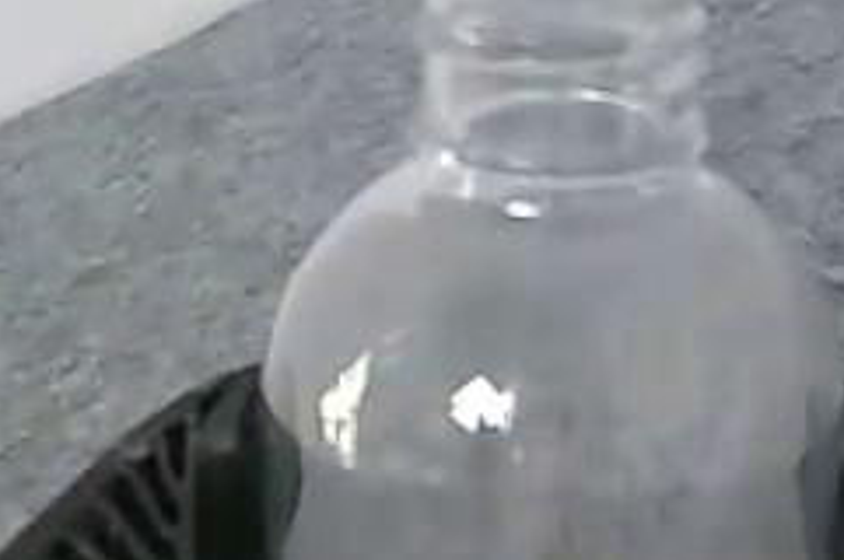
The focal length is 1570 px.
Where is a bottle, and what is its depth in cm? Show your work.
Pixel: (551, 376)
Edge pixels: (281, 441), (828, 441)
Size in pixels = 828 - 281 = 547 px
Actual size ≈ 4.2 cm
Depth = focal length * actual size / size in pixels = 1570 * 4.2 / 547 = 12.1 cm
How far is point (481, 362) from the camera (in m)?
0.117
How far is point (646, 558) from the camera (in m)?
0.118
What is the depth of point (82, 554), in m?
0.104
